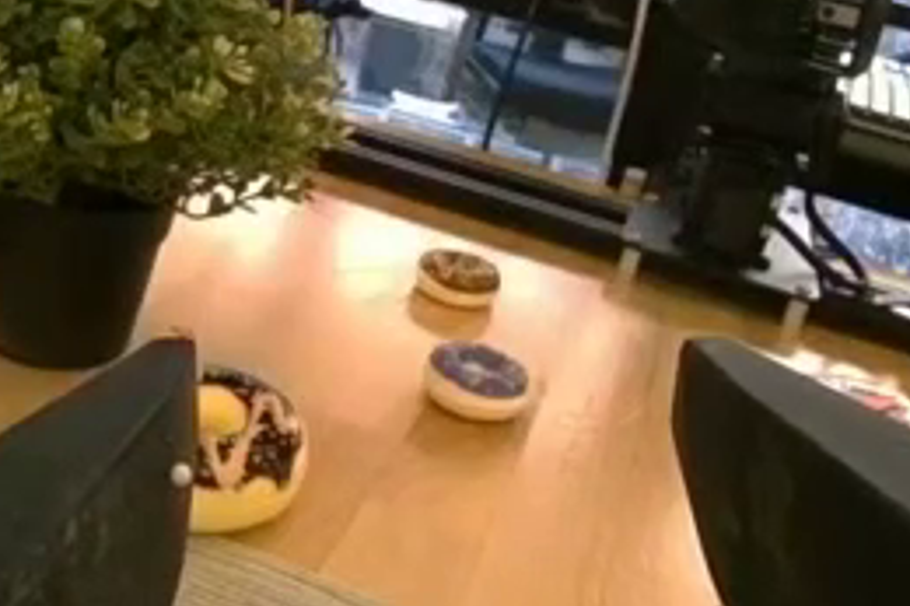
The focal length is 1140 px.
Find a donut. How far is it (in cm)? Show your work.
Location: (484, 390)
Edges: (425, 381), (533, 381)
Size in the image = 533 - 425 = 108 px
Physical size ~ 5.1 cm
Distance from the camera = focal length * physical size / size in the image = 1140 * 5.1 / 108 = 53.8 cm
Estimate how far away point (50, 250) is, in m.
0.446
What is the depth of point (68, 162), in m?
0.398
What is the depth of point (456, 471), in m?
0.467
